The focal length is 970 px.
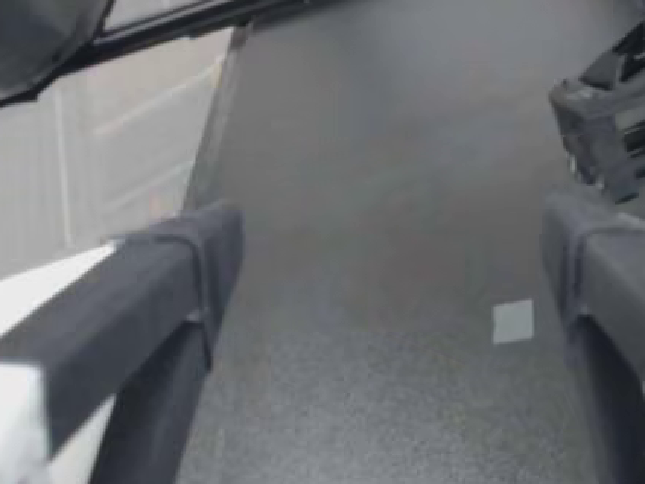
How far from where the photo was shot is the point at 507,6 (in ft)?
1.955

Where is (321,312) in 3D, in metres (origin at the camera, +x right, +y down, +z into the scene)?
(0.000, 0.036, 0.494)

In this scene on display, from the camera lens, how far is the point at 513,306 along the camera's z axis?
440 mm

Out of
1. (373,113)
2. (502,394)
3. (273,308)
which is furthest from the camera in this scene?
(373,113)

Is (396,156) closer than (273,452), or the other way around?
(273,452)

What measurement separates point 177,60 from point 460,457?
193.6cm

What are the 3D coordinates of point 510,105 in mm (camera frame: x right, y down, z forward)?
(104, -76, 533)

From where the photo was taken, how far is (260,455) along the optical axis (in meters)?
0.451

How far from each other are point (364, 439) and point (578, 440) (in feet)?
0.317

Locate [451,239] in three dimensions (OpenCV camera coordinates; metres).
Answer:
(0.065, -0.001, 0.487)

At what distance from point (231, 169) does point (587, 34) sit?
23.0 cm

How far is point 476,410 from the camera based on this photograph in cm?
41.4

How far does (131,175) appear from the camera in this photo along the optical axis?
1990 mm

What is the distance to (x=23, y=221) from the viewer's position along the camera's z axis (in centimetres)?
206.2

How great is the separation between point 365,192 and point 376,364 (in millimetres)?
119

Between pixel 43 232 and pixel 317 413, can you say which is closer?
pixel 317 413

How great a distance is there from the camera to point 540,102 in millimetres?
524

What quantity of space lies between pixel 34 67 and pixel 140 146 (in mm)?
1277

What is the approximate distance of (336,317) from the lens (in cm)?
48.8

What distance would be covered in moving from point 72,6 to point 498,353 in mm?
530

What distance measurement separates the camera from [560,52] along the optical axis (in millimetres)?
544

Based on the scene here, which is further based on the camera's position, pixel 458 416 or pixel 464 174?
pixel 464 174

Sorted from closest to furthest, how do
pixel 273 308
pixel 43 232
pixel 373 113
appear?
pixel 273 308, pixel 373 113, pixel 43 232
